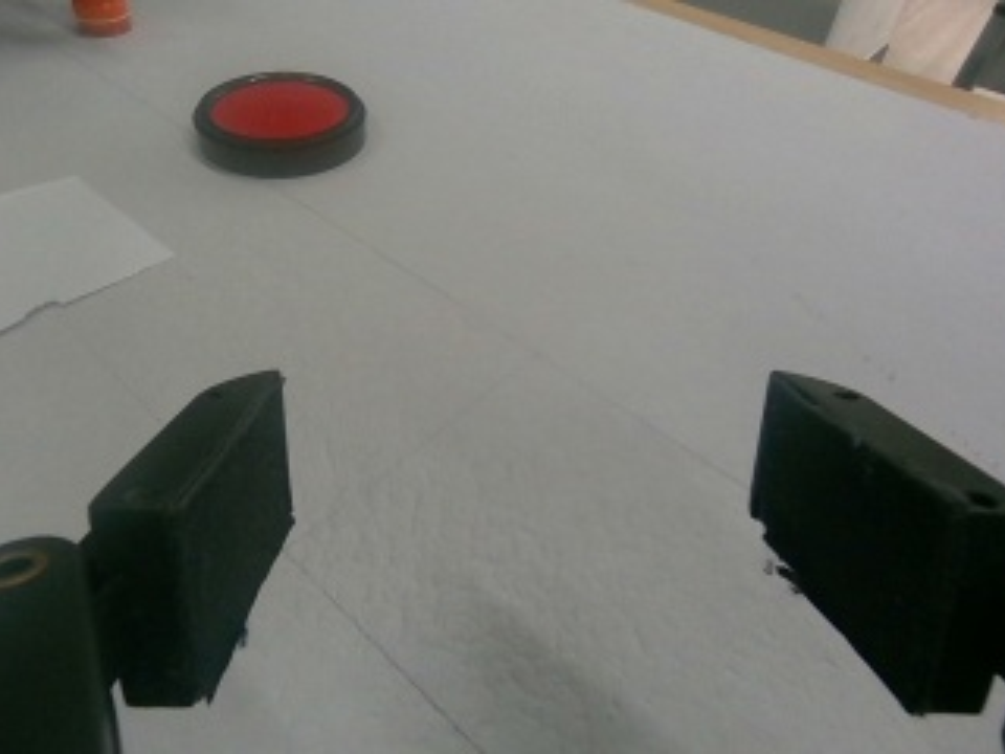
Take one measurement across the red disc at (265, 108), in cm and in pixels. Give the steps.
True span ≈ 5.5 cm
Edges: (215, 108), (350, 108)
Span in pixels = 350 − 215 = 135 px
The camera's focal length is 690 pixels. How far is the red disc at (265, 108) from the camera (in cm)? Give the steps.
Distance from the camera = focal length × true span / span in pixels = 690 × 5.5 / 135 = 28.1 cm
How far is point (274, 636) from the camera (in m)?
0.140
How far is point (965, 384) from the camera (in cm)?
20.4
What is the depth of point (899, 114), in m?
0.336
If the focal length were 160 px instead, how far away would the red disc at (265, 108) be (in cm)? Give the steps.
Distance from the camera = focal length × true span / span in pixels = 160 × 5.5 / 135 = 6.5 cm
